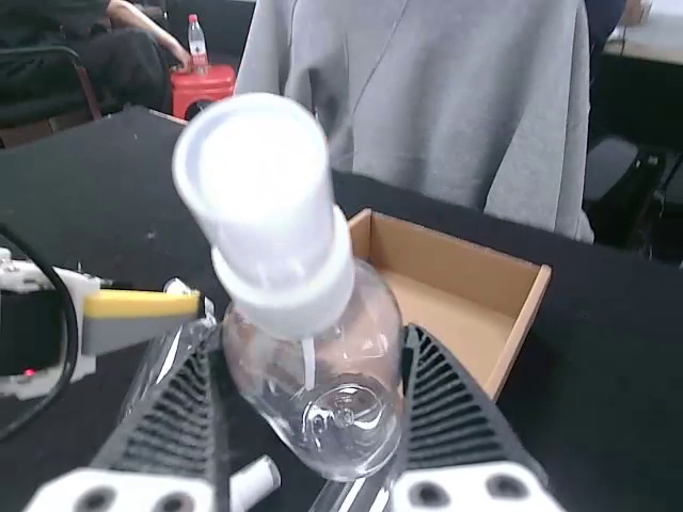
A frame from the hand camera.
Prompt: Which one's nearer, the spot at pixel x=561, y=316 or the spot at pixel x=72, y=400?
a) the spot at pixel x=561, y=316
b) the spot at pixel x=72, y=400
Response: b

Prompt: Tell me how far into the scene the spot at pixel x=487, y=111 sits, measured from the camera.
a) 456.9 cm
b) 63.1 cm
c) 236.1 cm
d) 122.1 cm
Response: b

Prompt: Quick one: the spot at pixel x=586, y=88 nearer the lens than the spot at pixel x=510, y=352?
a) Yes
b) No
Response: b

Prompt: Which one is more in the foreground, the spot at pixel x=157, y=262 or the box seen at x=529, y=309?
a) the box seen at x=529, y=309
b) the spot at pixel x=157, y=262
Response: a

Prompt: Where along the depth axis is the spot at pixel x=378, y=191, counting from the camera?
a) 55.1 cm
b) 26.2 cm
Response: a

